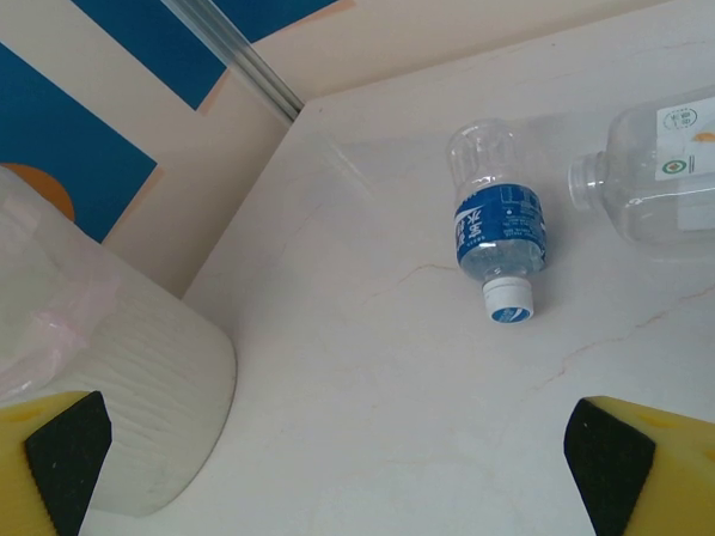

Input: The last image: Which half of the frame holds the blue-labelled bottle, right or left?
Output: Right
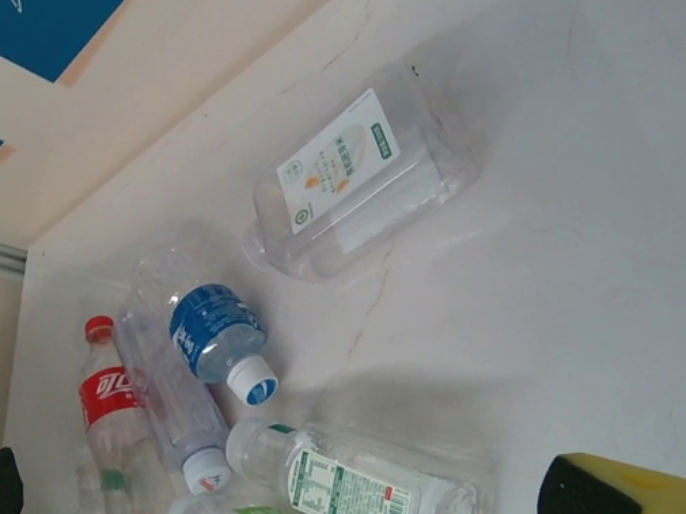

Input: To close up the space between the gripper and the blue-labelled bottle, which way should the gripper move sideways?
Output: Left
